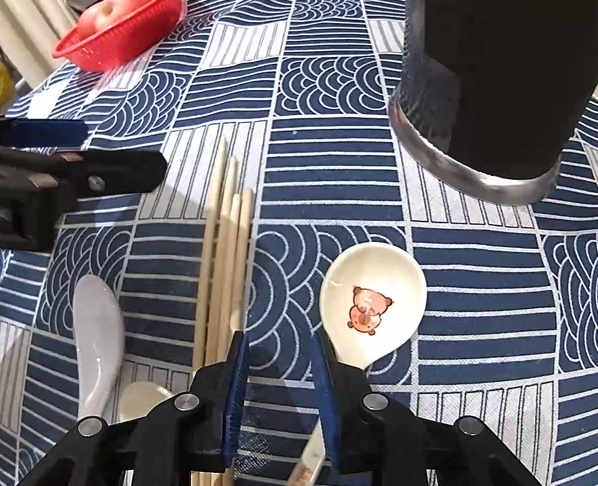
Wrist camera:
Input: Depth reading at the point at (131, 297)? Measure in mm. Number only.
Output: 150
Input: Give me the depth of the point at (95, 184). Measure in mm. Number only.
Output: 95
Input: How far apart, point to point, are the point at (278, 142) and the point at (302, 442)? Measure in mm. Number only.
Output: 155
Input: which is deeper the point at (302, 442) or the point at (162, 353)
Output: point at (162, 353)
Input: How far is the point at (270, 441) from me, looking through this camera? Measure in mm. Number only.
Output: 112
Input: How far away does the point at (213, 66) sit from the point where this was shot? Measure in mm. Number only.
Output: 234
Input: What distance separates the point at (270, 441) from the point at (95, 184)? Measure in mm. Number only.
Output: 119
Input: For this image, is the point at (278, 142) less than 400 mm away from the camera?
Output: yes
